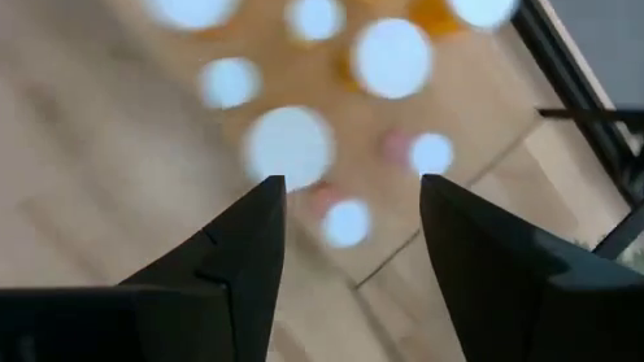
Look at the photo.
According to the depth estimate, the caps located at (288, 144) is 21.7 centimetres from the camera.
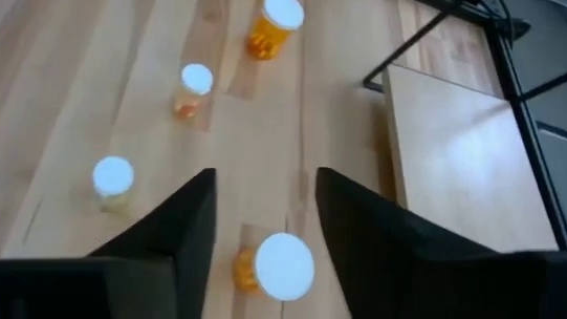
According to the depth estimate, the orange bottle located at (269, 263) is 23.6 centimetres from the camera.
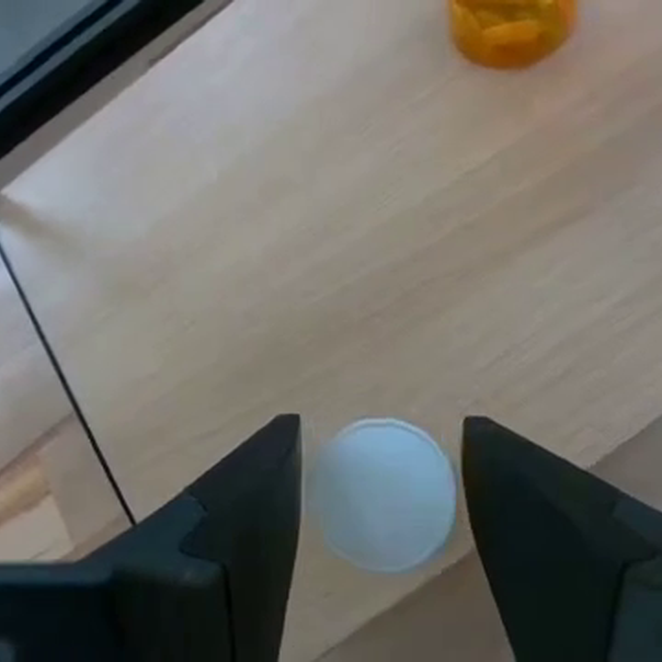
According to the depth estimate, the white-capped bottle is 10.1 centimetres from the camera.
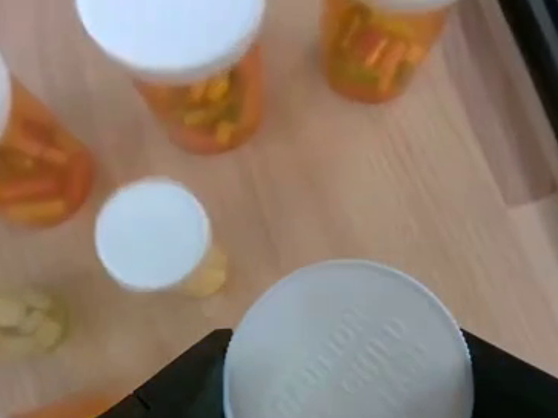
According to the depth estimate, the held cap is 8.7 centimetres from the camera.
